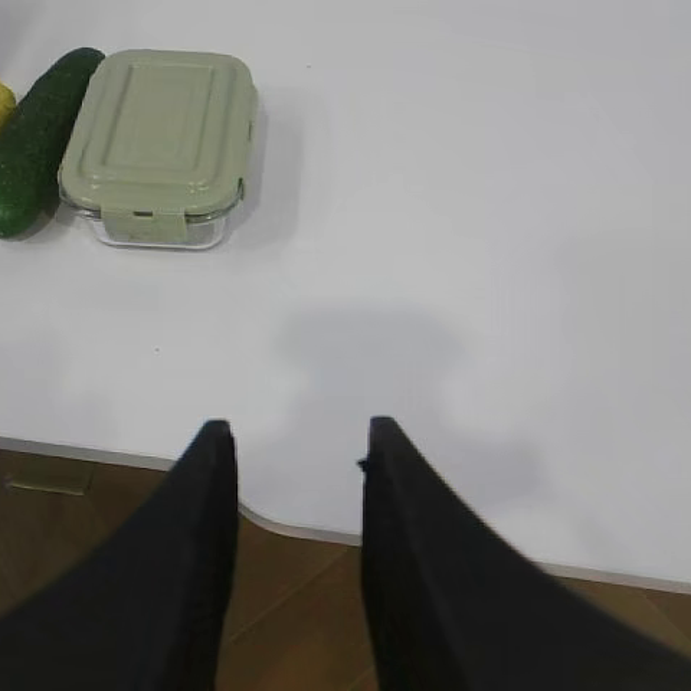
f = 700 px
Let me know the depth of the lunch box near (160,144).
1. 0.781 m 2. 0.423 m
2.
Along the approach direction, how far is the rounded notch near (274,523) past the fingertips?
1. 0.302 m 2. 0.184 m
2.
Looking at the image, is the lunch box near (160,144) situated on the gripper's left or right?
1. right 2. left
2.
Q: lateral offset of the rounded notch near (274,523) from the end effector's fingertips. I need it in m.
left 0.009 m
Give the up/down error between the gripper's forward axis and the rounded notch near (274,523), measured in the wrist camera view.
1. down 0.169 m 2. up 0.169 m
1.
